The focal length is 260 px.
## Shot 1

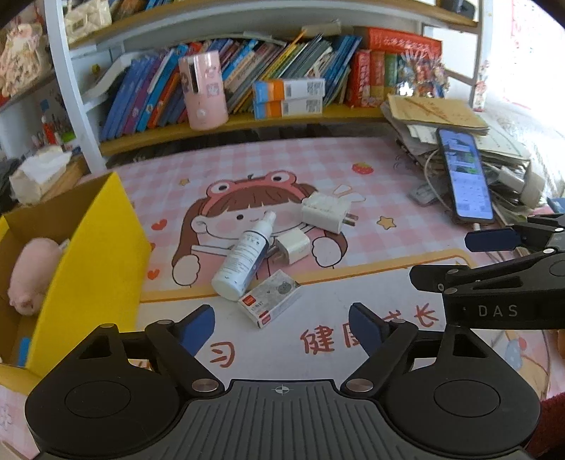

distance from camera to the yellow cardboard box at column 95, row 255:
18.4 cm.
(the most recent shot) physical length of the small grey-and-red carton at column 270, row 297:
5.4 cm.
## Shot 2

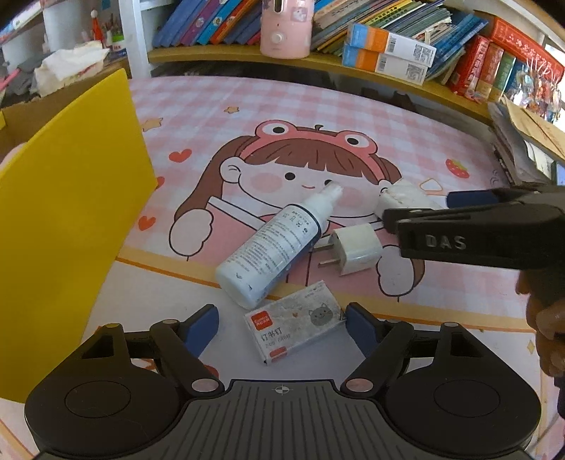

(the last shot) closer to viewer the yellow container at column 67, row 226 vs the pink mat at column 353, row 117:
The yellow container.
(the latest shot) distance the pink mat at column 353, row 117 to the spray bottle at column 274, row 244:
25.6 cm.
